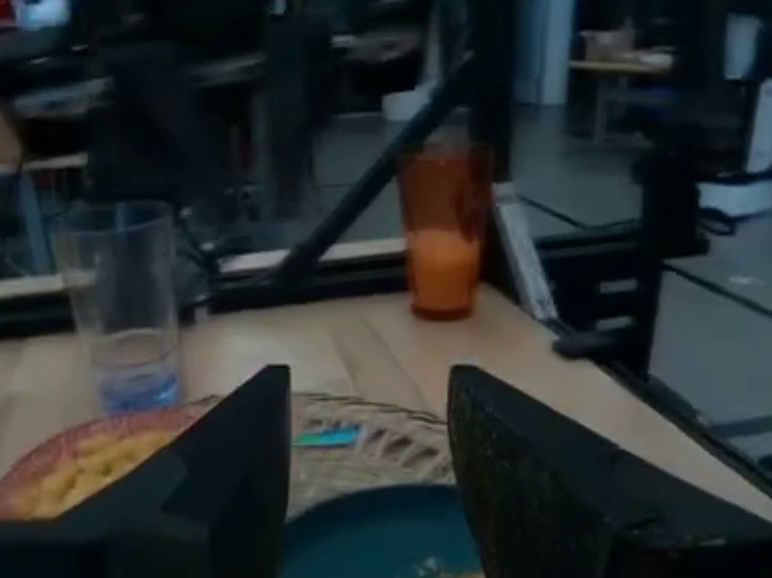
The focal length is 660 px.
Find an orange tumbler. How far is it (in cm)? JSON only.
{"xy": [446, 186], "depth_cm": 59.4}
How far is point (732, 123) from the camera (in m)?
0.693
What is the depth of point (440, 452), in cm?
42.2
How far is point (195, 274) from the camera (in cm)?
68.2
